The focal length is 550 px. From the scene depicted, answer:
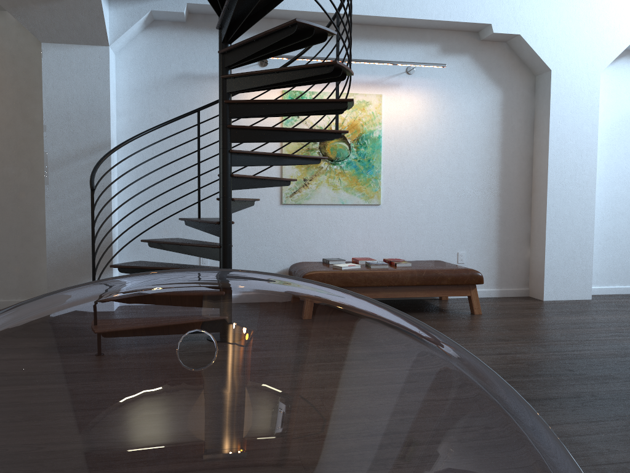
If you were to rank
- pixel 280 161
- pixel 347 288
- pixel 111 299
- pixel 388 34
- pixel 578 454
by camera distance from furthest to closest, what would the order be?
pixel 388 34, pixel 347 288, pixel 280 161, pixel 578 454, pixel 111 299

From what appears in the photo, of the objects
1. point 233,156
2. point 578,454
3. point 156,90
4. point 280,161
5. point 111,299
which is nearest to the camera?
point 111,299

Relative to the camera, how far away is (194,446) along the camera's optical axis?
526 millimetres

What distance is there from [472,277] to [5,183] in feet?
15.3

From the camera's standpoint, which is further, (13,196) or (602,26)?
(602,26)

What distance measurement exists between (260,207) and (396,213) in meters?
1.51

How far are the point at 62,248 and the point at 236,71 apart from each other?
2.47 m

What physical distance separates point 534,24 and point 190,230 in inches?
169

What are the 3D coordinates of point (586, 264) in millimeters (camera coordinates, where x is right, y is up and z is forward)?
(3080, -317, 6186)

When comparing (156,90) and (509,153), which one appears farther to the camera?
(509,153)

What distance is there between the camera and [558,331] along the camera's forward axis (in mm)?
4650

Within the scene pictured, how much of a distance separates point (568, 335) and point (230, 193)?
2.99m

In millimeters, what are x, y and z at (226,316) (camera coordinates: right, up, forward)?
(-90, -81, 553)

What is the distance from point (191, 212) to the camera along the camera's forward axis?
5.69 m

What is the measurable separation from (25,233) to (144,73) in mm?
1987

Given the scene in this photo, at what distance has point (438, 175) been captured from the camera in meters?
6.13

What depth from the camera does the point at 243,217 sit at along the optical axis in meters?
5.78

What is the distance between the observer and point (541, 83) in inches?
242

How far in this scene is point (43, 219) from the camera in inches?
214

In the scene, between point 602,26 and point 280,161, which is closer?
point 280,161

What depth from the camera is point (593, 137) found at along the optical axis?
240 inches

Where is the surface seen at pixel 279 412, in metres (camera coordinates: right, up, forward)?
(-0.03, -0.17, 0.54)

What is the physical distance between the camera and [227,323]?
21.7 inches
